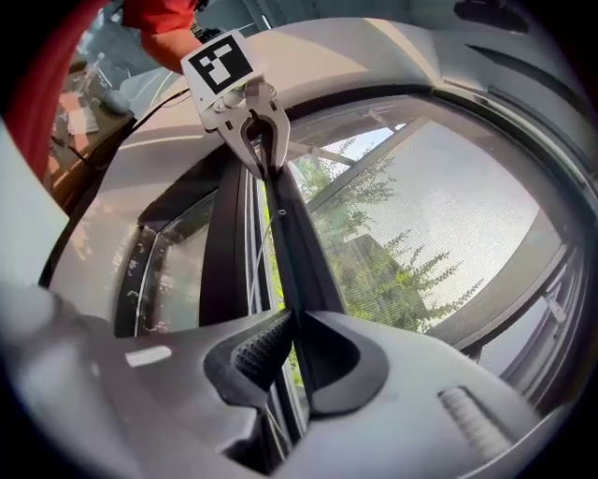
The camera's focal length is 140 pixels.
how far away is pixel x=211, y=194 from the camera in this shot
Maybe 48.4 cm.

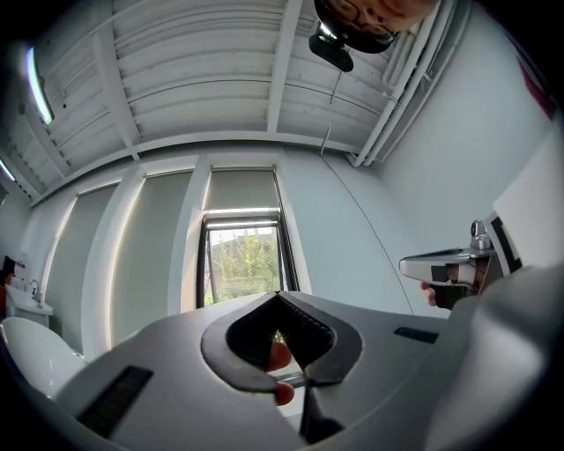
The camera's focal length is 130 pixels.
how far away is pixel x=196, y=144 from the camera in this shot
Maybe 132.0 cm.

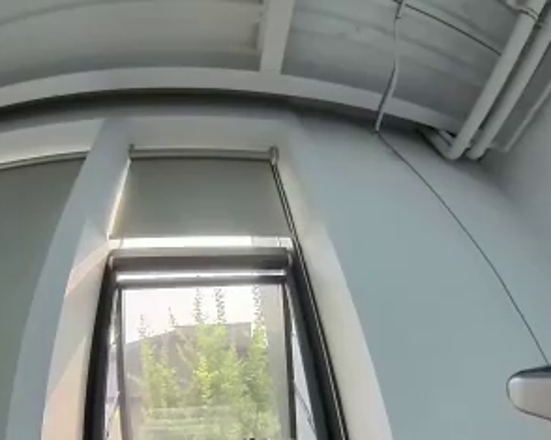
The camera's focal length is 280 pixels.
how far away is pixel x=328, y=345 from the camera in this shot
Maybe 86.5 cm.

